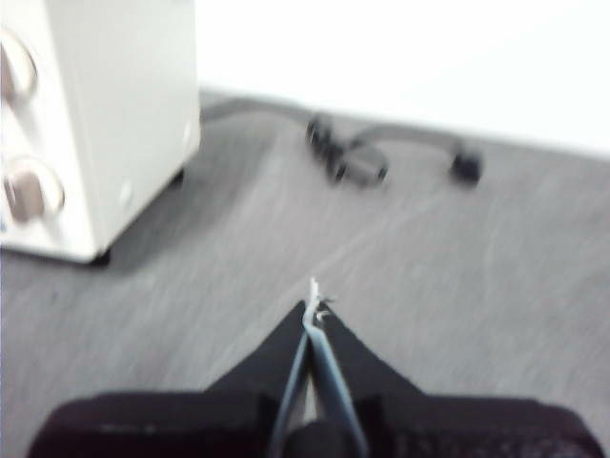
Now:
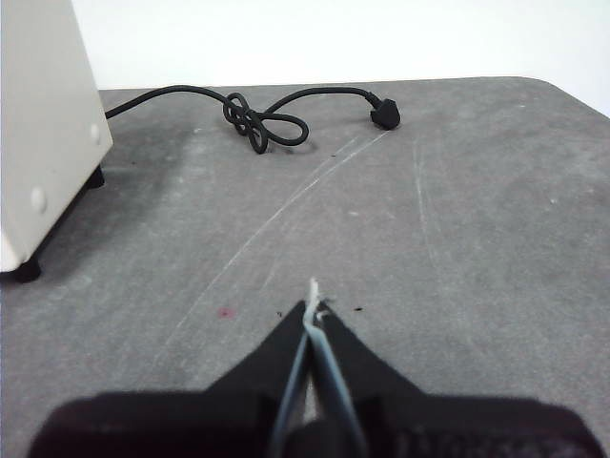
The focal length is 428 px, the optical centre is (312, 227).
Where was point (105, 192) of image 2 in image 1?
[184, 194]
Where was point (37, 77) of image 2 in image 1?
[152, 80]
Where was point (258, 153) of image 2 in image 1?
[332, 181]
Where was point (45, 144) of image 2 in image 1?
[144, 143]
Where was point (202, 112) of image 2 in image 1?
[285, 127]
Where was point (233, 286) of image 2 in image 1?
hidden
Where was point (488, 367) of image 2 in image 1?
out of view
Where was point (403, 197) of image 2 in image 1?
[470, 264]
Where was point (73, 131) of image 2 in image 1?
[170, 132]
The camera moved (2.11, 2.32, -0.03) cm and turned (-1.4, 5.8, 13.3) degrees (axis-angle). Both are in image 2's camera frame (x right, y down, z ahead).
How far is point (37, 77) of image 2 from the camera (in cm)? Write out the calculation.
In image 1: (152, 80)
Lens distortion: small
With the camera's turn undone = (152, 80) rotated by (1.4, -5.8, -13.3) degrees = (66, 109)
Disparity in y = 109 - 77 = 32 px
Pixels from centre = 109 - 227 = -118 px
Depth = (focal length · move down - pixels from centre · move ahead) / disparity = (428 · 2.32 - (-118) · (-0.03)) / 32 = (992.96 - 3.54) / 32 = 989.42 / 32 = 30.9 cm
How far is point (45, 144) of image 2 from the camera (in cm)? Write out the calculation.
In image 1: (144, 143)
Lens distortion: small
With the camera's turn undone = (144, 143) rotated by (1.4, -5.8, -13.3) degrees = (74, 176)
Disparity in y = 176 - 144 = 32 px
Pixels from centre = 176 - 227 = -51 px
Depth = (focal length · move down - pixels from centre · move ahead) / disparity = (428 · 2.32 - (-51) · (-0.03)) / 32 = (992.96 - 1.53) / 32 = 991.43 / 32 = 31.0 cm
